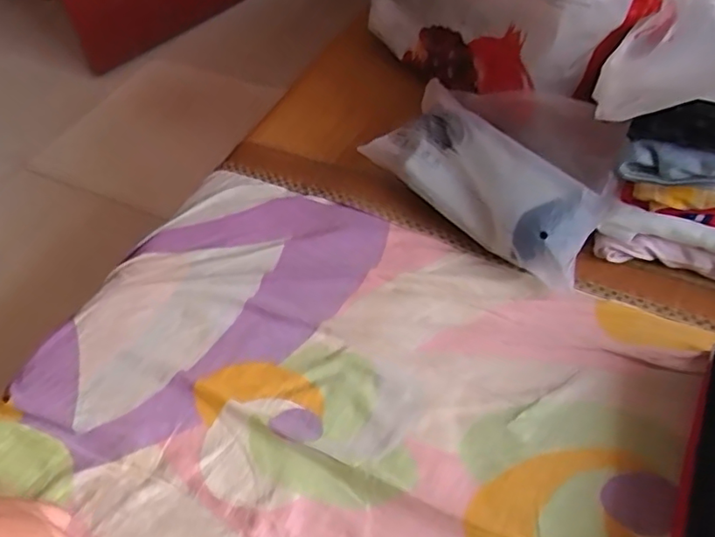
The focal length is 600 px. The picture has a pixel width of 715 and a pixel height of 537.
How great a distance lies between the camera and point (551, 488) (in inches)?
18.42

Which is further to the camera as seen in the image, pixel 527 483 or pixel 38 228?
pixel 38 228

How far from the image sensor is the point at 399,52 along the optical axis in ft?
2.675

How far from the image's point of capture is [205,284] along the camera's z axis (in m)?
0.610

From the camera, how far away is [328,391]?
53.7 cm

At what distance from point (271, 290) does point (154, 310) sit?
4.62 inches

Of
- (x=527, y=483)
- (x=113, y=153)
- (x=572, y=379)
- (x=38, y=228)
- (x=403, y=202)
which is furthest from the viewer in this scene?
(x=113, y=153)

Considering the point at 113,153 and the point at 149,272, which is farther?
the point at 113,153

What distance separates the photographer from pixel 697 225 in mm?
567

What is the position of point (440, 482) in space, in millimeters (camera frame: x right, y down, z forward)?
(67, 172, 478)

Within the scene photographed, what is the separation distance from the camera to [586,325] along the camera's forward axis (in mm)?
562

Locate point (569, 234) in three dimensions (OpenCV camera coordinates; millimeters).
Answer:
(201, -32, 566)

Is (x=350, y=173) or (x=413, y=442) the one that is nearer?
(x=413, y=442)

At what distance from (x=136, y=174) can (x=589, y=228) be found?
203.4 centimetres

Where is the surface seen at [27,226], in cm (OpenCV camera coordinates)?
(-97.2, -12.5, 175.5)

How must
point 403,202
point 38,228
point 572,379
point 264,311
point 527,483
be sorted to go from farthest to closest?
point 38,228, point 403,202, point 264,311, point 572,379, point 527,483

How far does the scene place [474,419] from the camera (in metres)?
0.515

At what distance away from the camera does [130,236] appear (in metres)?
1.718

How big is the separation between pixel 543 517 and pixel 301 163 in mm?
460

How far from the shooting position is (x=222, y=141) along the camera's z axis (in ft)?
6.982

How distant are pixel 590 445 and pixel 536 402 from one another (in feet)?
0.177

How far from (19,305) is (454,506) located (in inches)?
67.42
